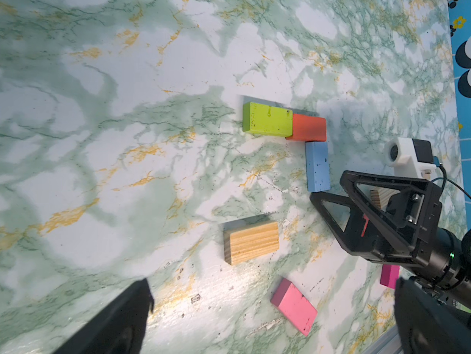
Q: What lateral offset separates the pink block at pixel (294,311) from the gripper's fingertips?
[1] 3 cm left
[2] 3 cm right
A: [2]
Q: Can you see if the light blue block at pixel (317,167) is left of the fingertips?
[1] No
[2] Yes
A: [1]
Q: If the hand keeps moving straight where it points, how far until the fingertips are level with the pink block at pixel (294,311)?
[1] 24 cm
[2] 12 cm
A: [2]
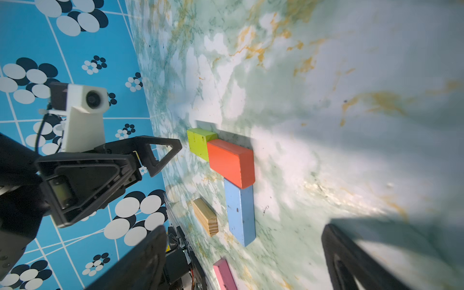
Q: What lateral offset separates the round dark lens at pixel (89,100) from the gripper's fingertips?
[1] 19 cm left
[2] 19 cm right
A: [1]
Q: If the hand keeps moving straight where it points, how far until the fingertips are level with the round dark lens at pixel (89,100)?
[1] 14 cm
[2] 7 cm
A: [1]
